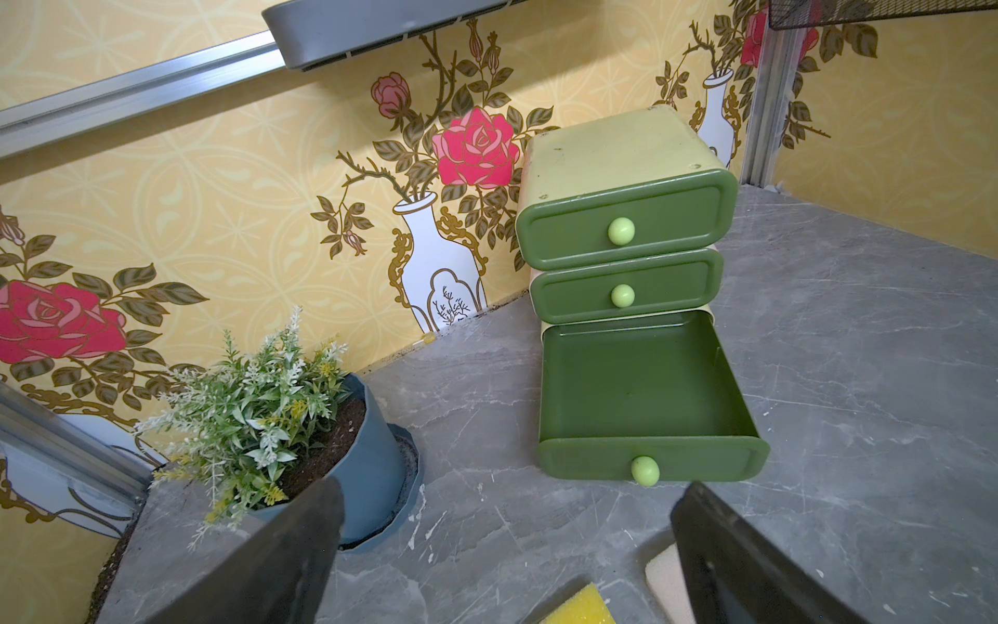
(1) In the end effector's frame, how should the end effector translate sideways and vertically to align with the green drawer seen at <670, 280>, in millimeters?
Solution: 166 millimeters to the right / 49 millimeters down
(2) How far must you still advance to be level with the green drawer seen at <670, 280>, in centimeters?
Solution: 25 centimeters
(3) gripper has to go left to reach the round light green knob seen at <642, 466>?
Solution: no
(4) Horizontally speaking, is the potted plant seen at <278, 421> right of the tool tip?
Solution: no
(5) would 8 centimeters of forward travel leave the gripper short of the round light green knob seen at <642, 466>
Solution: yes
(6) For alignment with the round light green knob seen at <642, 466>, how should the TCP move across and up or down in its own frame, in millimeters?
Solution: 122 millimeters to the right / 168 millimeters down
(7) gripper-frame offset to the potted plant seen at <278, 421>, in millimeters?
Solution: 180 millimeters to the left / 118 millimeters down / 147 millimeters forward
